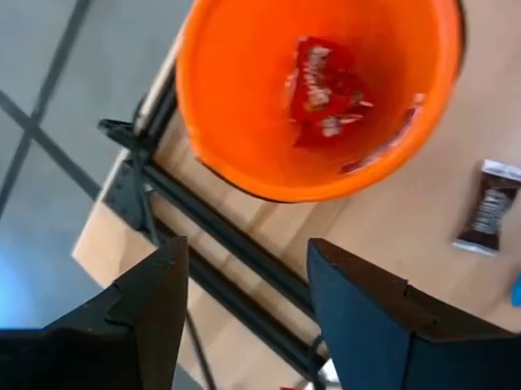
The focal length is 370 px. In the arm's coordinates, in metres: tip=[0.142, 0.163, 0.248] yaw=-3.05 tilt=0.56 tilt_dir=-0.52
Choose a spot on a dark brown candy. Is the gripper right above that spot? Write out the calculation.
Dark brown candy: at (503, 178)
Going straight down, the gripper lands at: (354, 199)
Offset right in the picture ≈ 0.108 m
Offset up in the picture ≈ 0.020 m
Picture right, in the arm's axes = (cos(yaw), sin(yaw)) = (cos(-3.05), sin(-3.05)) = (-0.996, -0.091)
Picture up, in the arm's axes = (-sin(yaw), cos(yaw)) = (0.091, -0.996)
Move = offset right * picture right + offset up * picture up = 0.108 * (-0.996, -0.091) + 0.020 * (0.091, -0.996) = (-0.106, -0.030) m
Goal = tip + move = (0.142, 0.163) + (-0.106, -0.030) = (0.036, 0.133) m
Length of the move = sqrt((-0.106)^2 + (-0.030)^2) = 0.110 m
Lined up (within 0.02 m)? 0.110 >= 0.02, so no
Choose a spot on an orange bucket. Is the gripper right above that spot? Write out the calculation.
Orange bucket: at (395, 20)
Going straight down, the gripper lands at: (354, 199)
Offset right in the picture ≈ 0.035 m
Offset up in the picture ≈ 0.123 m
Picture right, in the arm's axes = (cos(yaw), sin(yaw)) = (cos(-3.05), sin(-3.05)) = (-0.996, -0.091)
Picture up, in the arm's axes = (-sin(yaw), cos(yaw)) = (0.091, -0.996)
Move = offset right * picture right + offset up * picture up = 0.035 * (-0.996, -0.091) + 0.123 * (0.091, -0.996) = (-0.024, -0.126) m
Goal = tip + move = (0.142, 0.163) + (-0.024, -0.126) = (0.118, 0.037) m
Length of the move = sqrt((-0.024)^2 + (-0.126)^2) = 0.128 m
Lined up (within 0.02 m)? 0.128 >= 0.02, so no
